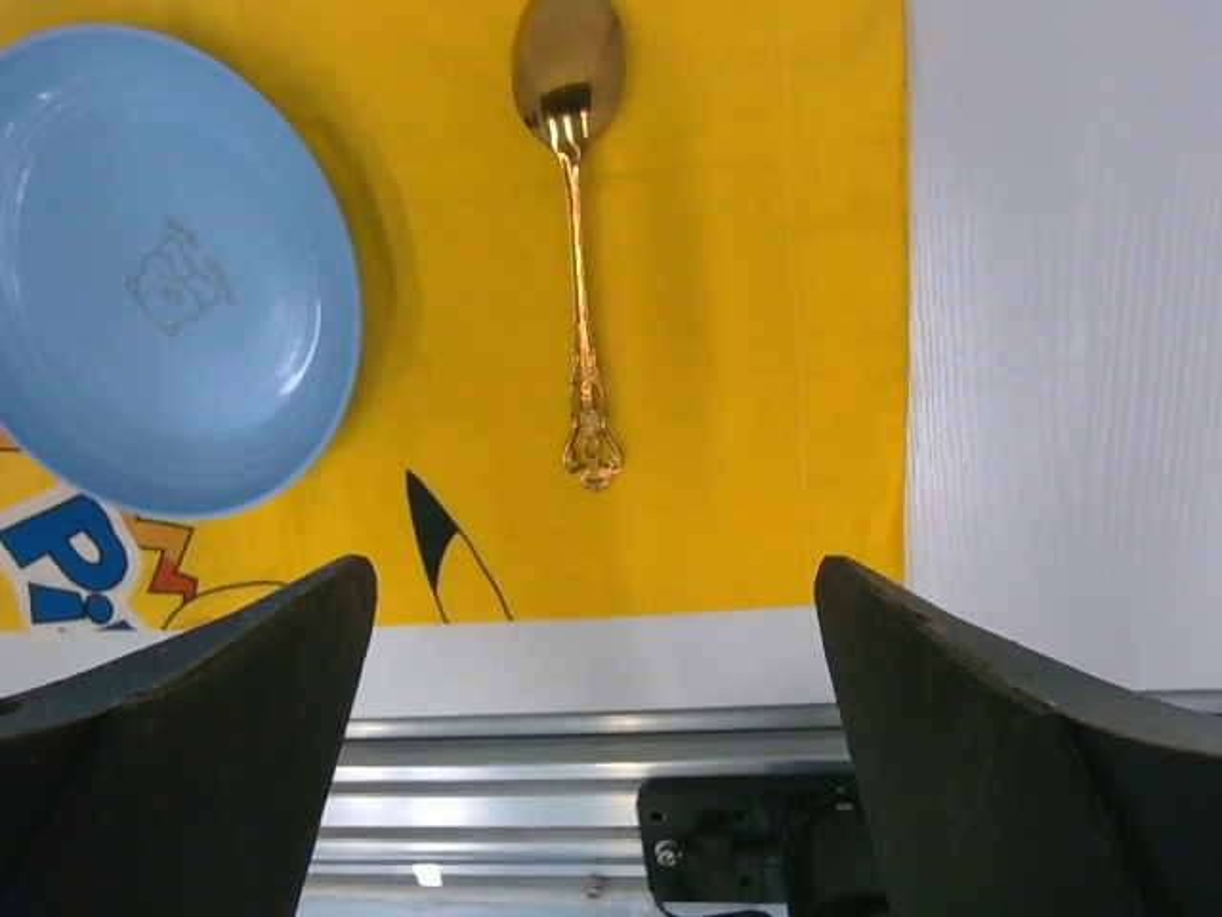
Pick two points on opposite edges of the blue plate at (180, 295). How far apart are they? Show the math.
Physical size ≈ 19.4 cm
Edge pixels: (180, 42), (180, 516)
Size in the image = 516 − 42 = 474 px
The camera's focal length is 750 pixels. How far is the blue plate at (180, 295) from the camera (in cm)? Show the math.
Distance from the camera = focal length × physical size / size in the image = 750 × 19.4 / 474 = 30.7 cm
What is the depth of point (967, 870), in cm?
8.8
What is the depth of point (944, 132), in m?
0.27
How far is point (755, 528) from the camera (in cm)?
32.7
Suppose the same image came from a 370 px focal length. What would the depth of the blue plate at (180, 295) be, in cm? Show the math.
Distance from the camera = focal length × physical size / size in the image = 370 × 19.4 / 474 = 15.1 cm
